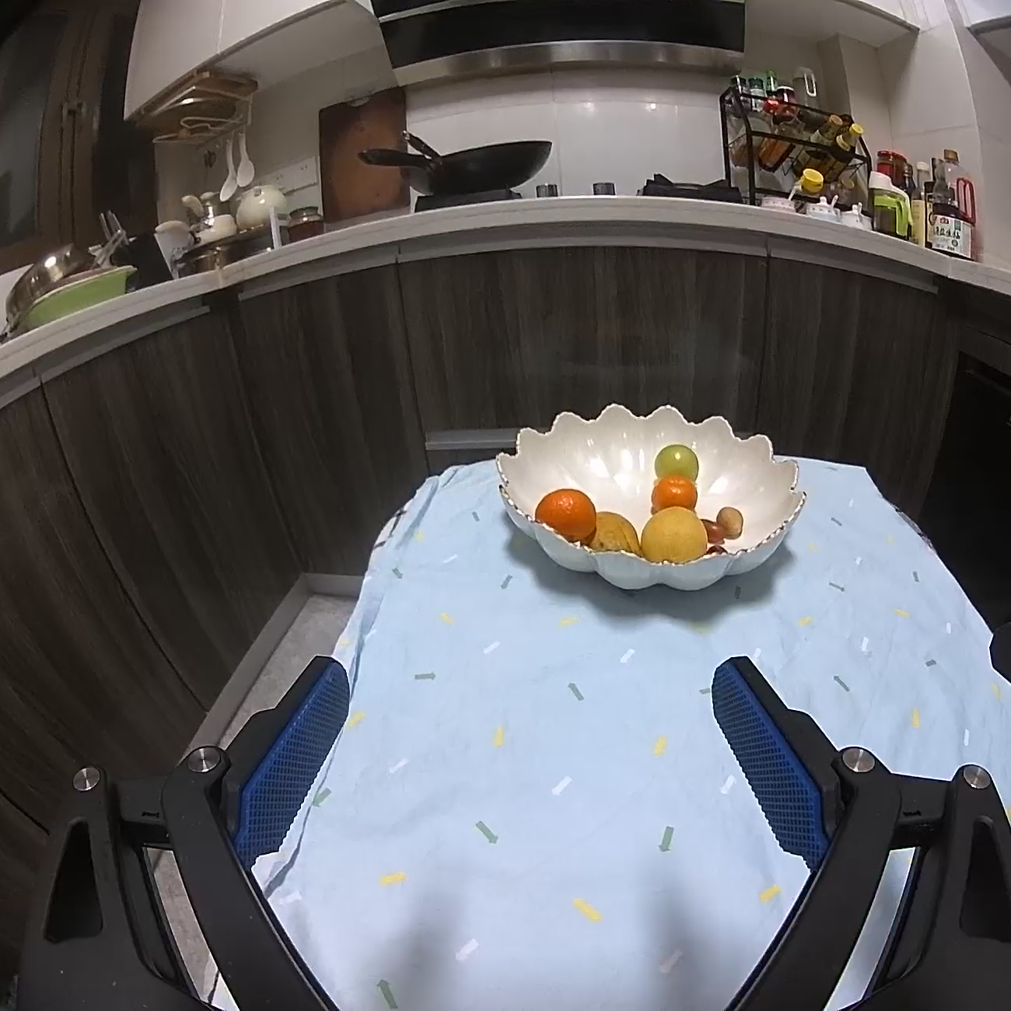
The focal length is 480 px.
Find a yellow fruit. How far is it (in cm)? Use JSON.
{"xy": [676, 535], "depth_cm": 35.3}
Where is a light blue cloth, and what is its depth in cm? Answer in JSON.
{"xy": [633, 883], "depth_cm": 18.7}
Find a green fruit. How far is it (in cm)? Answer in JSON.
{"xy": [676, 458], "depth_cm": 47.2}
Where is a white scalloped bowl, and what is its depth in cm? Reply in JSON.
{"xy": [603, 458], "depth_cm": 52.7}
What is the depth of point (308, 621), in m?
1.053
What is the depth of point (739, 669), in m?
0.099
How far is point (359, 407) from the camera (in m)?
0.816
